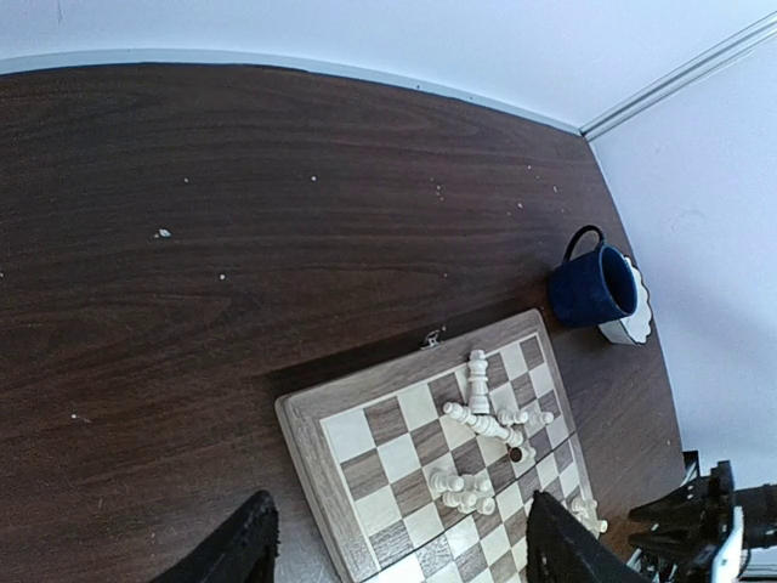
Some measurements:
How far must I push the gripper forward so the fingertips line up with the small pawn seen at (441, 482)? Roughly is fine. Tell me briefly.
Still 0.15m.
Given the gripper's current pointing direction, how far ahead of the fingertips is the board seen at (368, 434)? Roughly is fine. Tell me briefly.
Something like 0.15m.
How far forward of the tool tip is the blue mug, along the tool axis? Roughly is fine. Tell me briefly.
Roughly 0.33m.
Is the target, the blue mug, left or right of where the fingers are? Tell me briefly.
Right, that's it.
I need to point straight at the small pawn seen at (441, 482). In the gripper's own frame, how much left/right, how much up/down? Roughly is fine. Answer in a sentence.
It's 0.03m right and 0.16m down in the gripper's frame.
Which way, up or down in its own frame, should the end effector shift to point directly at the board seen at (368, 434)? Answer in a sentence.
To aim directly at the board seen at (368, 434), the end effector must shift, in its own frame, down.
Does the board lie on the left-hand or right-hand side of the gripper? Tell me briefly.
Looks like left.
